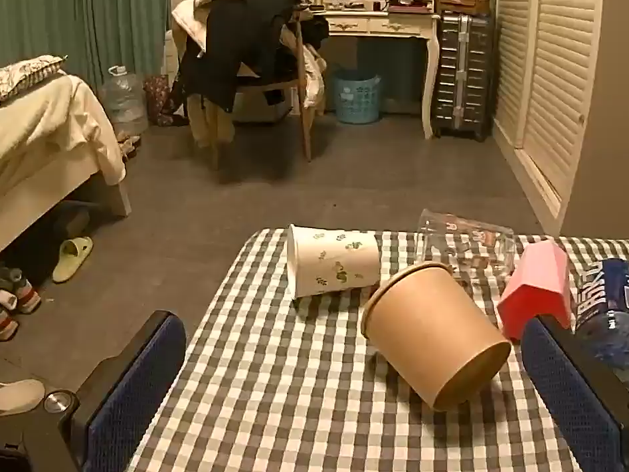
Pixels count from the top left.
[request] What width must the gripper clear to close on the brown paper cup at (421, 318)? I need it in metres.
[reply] 0.074
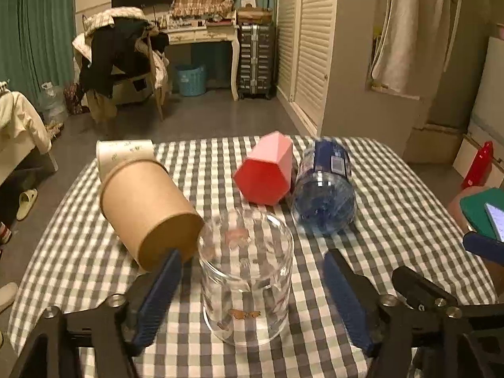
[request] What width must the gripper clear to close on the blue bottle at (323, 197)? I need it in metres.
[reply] 0.063
